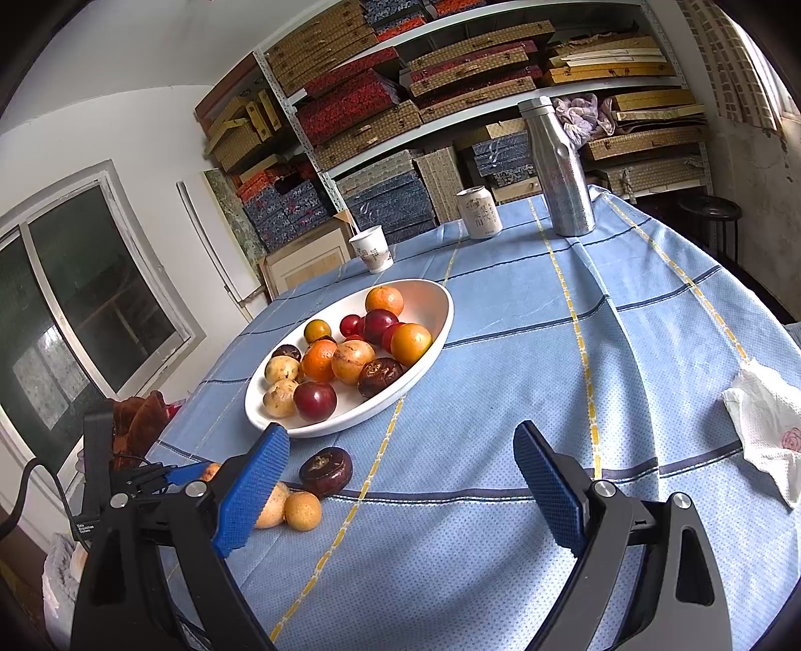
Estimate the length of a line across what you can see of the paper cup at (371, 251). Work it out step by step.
True size ≈ 6.1 cm
Opposite edges: (360, 257), (387, 244)
Size in pixels = sqrt((387 - 360)^2 + (257 - 244)^2) = 30 px
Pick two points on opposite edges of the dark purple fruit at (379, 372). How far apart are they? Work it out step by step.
True size ≈ 4.2 cm
Opposite edges: (357, 389), (396, 361)
Size in pixels = sqrt((396 - 357)^2 + (389 - 361)^2) = 48 px
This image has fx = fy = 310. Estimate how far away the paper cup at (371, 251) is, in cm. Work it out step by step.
Depth = focal length * true size / size in pixels = 310 * 6.1 / 30 = 63.0 cm
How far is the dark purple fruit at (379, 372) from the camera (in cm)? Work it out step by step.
Depth = focal length * true size / size in pixels = 310 * 4.2 / 48 = 27.1 cm
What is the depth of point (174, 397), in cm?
111.5
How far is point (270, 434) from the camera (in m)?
0.099
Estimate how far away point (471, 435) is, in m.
0.205
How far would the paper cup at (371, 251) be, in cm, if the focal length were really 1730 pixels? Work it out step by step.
Depth = focal length * true size / size in pixels = 1730 * 6.1 / 30 = 351.8 cm
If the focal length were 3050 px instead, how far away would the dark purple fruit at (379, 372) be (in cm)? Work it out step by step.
Depth = focal length * true size / size in pixels = 3050 * 4.2 / 48 = 266.9 cm
